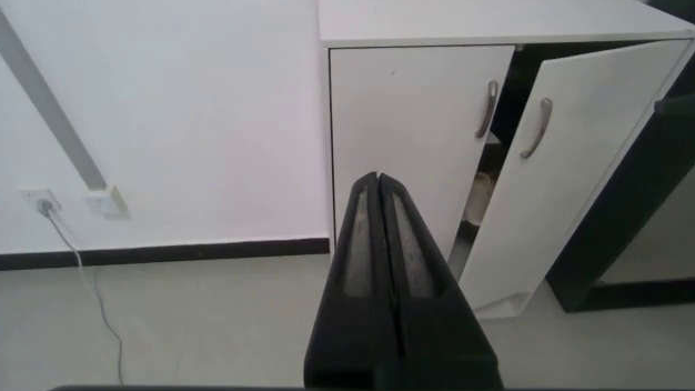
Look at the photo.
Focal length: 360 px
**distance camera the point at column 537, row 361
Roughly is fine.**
1.03 m

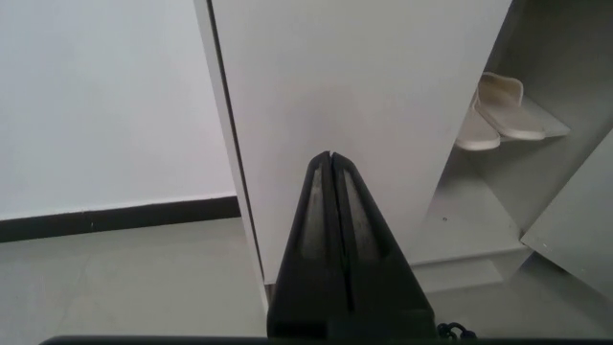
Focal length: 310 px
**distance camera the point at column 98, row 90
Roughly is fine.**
0.58 m

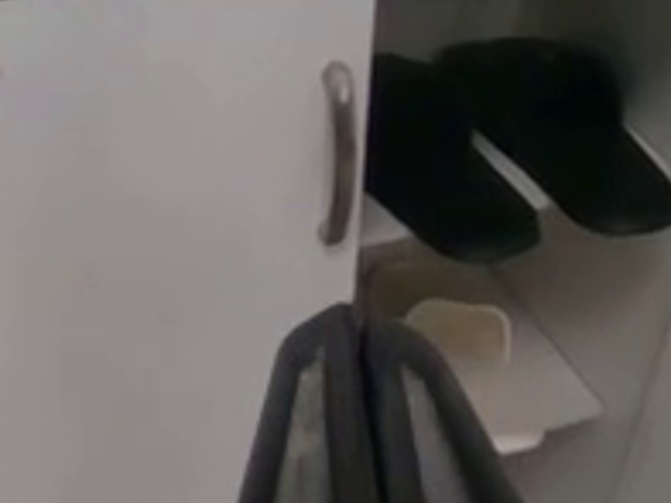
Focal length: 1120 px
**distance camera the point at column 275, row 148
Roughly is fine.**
0.53 m

